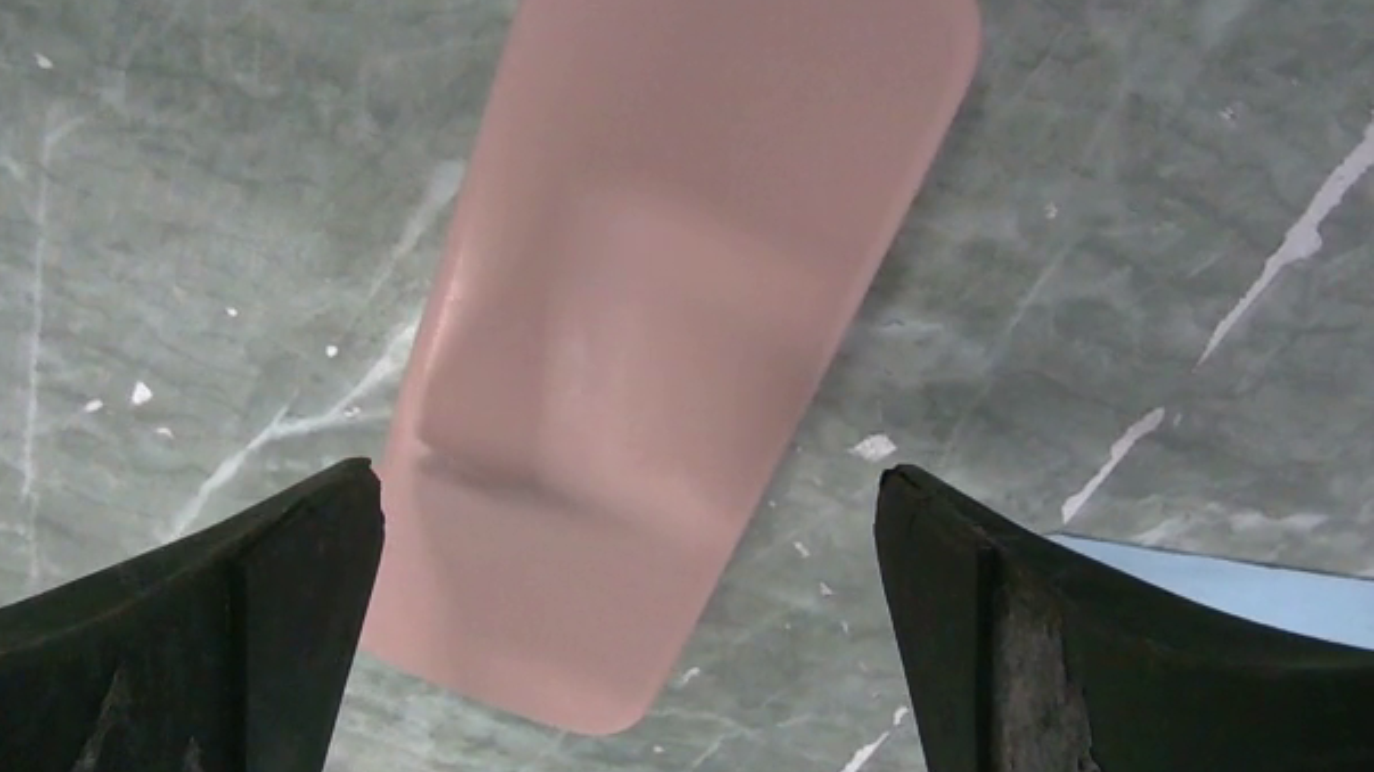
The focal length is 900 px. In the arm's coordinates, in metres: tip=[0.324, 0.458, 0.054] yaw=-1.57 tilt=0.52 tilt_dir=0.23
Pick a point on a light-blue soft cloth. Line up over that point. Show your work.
Light-blue soft cloth: pixel (1331, 606)
Where the gripper would land: (653, 442)
Offset right in the picture ≈ 0.143 m
Offset up in the picture ≈ -0.047 m
Picture right, in the arm's axes = (cos(yaw), sin(yaw)) = (cos(-1.57), sin(-1.57)) = (0.001, -1.000)
Picture up, in the arm's axes = (-sin(yaw), cos(yaw)) = (1.000, 0.001)
Move = offset right × picture right + offset up × picture up = 0.143 × (0.001, -1.000) + (-0.047) × (1.000, 0.001) = (-0.047, -0.143) m
Target = tip + move = (0.324, 0.458) + (-0.047, -0.143) = (0.277, 0.315) m
Length of the move = √((-0.047)² + (-0.143)²) = 0.151 m
Lined up before the move (within 0.02 m)? 0.151 ≥ 0.02, so no
